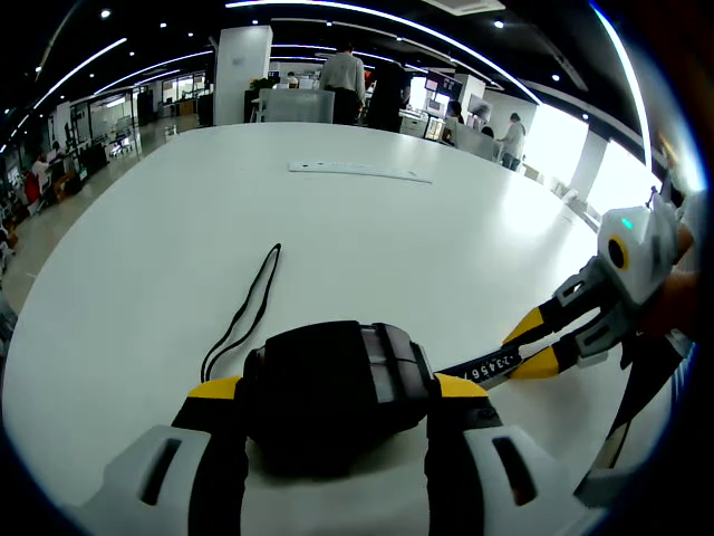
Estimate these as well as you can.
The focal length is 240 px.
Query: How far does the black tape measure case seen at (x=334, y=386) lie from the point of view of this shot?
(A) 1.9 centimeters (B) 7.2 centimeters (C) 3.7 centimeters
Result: (B)
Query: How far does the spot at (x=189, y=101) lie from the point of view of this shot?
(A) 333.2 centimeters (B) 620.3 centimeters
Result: (A)
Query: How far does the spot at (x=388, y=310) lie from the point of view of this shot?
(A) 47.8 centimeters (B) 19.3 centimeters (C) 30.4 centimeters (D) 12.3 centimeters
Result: (B)
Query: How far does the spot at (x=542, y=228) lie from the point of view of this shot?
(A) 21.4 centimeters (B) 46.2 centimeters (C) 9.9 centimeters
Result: (B)
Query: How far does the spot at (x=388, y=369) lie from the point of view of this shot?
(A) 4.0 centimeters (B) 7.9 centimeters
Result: (B)
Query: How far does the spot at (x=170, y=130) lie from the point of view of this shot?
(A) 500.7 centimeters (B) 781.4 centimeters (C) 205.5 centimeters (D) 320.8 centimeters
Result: (D)
